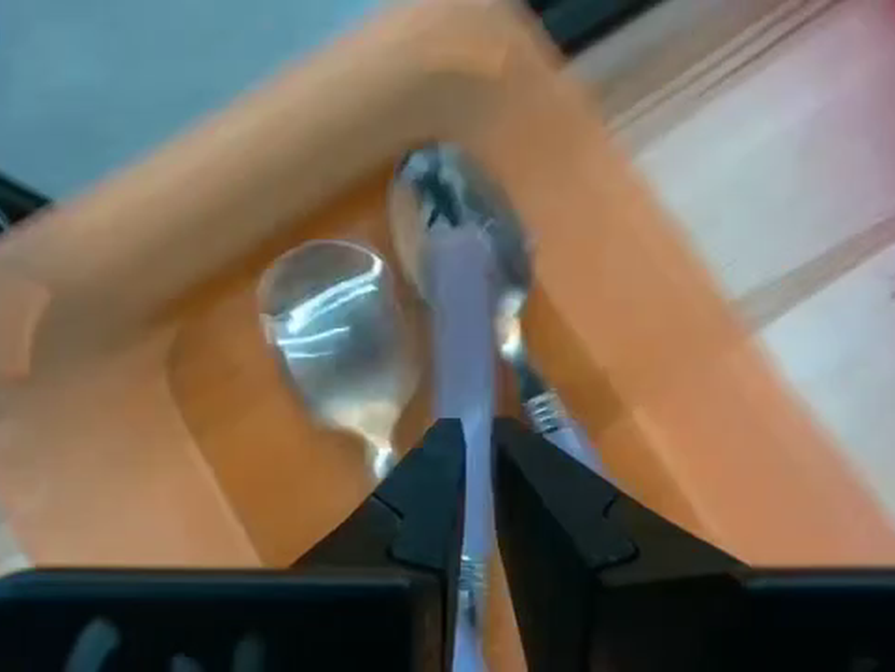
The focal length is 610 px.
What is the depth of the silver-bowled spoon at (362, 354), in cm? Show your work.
True span: about 3.2 cm
Edge pixels: (288, 376), (408, 342)
Apparent span = sqrt((408 - 288)^2 + (376 - 342)^2) = 125 px
Distance = focal length * true span / apparent span = 610 * 3.2 / 125 = 15.6 cm
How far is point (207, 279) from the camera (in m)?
0.16
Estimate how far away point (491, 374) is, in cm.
14.0
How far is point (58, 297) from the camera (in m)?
0.12
